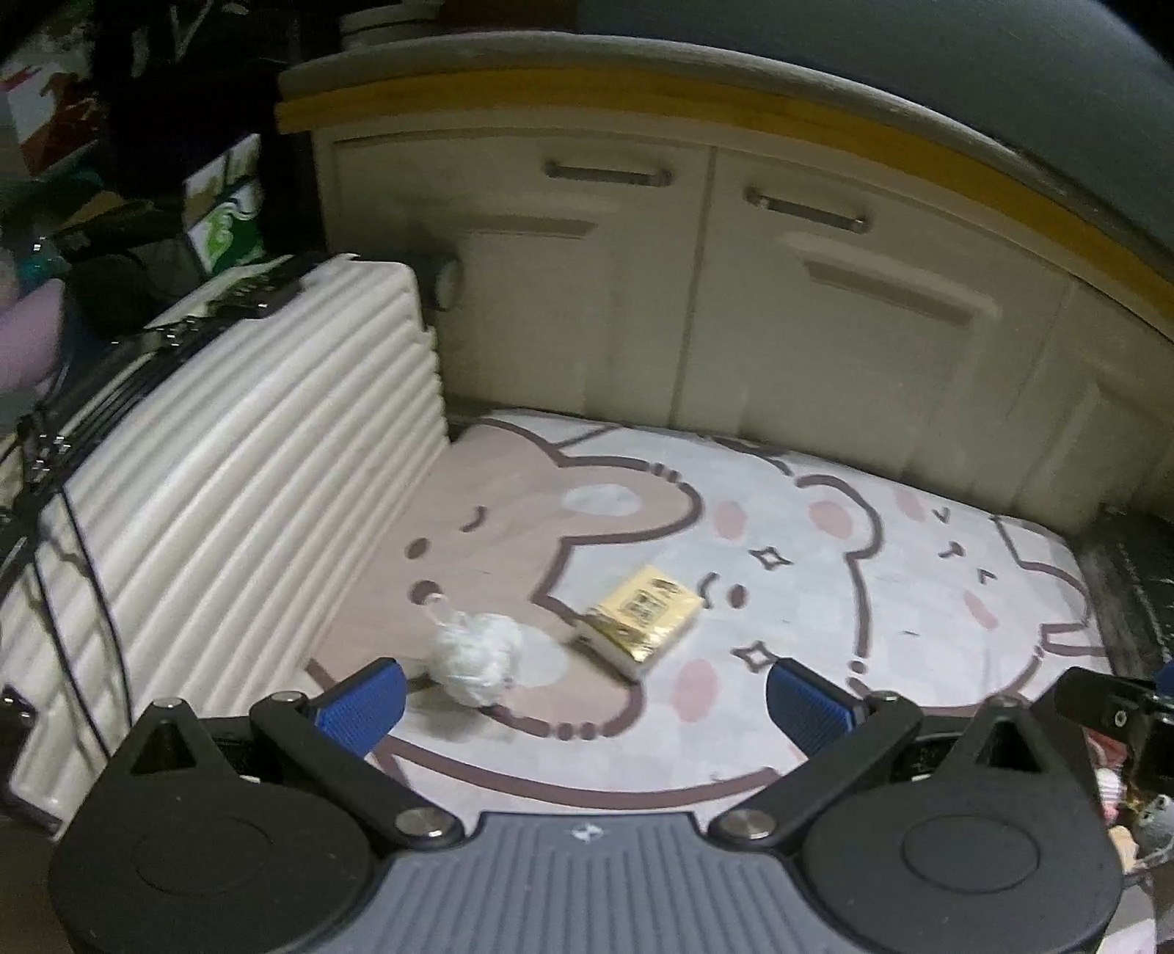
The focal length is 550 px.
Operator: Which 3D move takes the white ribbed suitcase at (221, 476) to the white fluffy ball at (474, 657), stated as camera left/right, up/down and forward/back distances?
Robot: Right: 13.6 cm, down: 10.1 cm and forward: 5.1 cm.
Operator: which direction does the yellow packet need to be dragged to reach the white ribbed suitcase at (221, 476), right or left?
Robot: Left.
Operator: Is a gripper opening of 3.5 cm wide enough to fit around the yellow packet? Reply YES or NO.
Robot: NO.
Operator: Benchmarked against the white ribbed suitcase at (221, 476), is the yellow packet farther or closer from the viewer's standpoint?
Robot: Farther.
